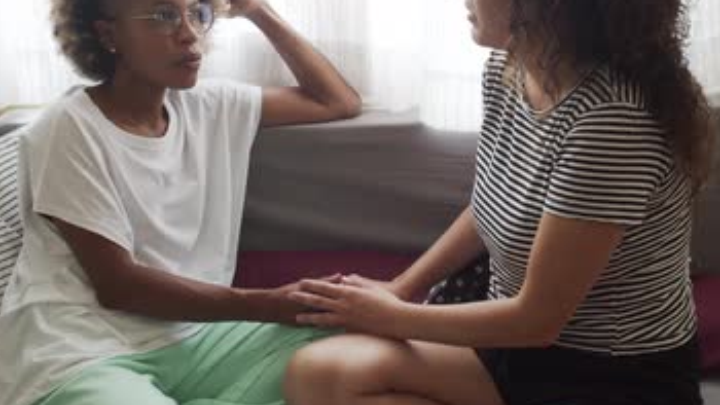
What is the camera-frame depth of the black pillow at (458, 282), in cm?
161.2
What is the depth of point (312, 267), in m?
1.777
